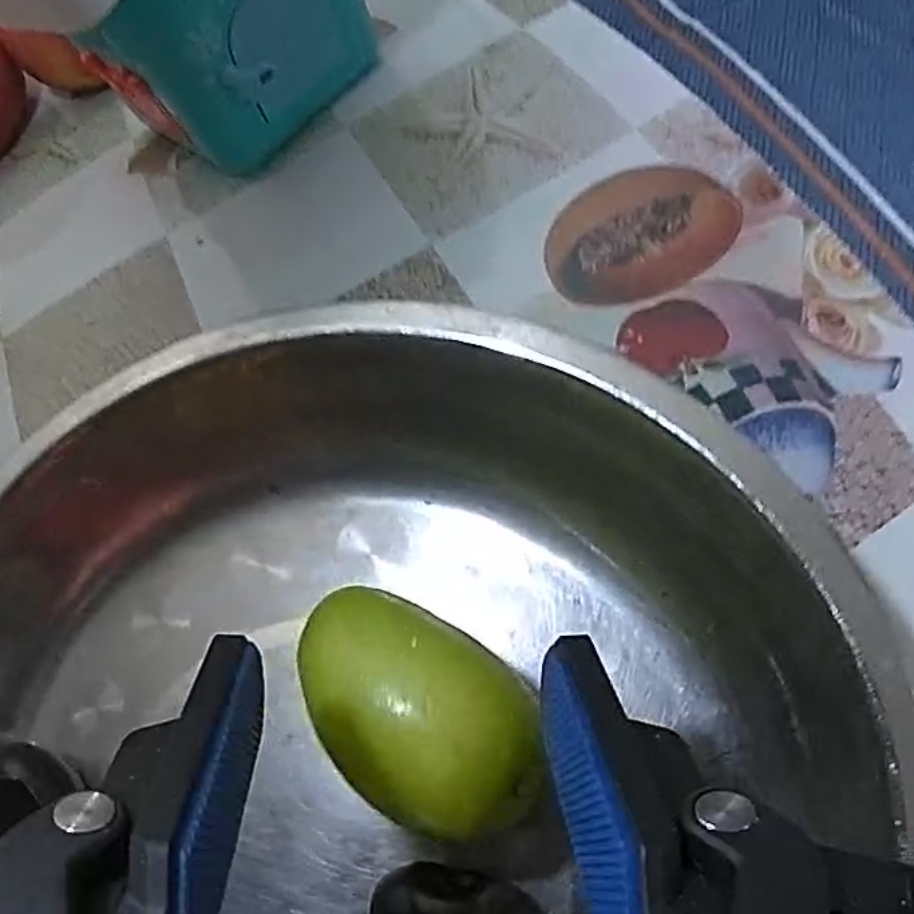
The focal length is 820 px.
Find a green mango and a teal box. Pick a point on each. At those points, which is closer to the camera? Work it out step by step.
Green mango: pixel (424, 720), depth ≈ 13.4 cm
Teal box: pixel (238, 26), depth ≈ 20.8 cm
Compare the depths: 13.4 < 20.8
Closer to the camera: green mango
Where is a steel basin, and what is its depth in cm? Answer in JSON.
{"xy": [499, 473], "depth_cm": 17.6}
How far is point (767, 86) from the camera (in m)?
0.207
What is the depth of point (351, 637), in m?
0.145
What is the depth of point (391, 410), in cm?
18.2
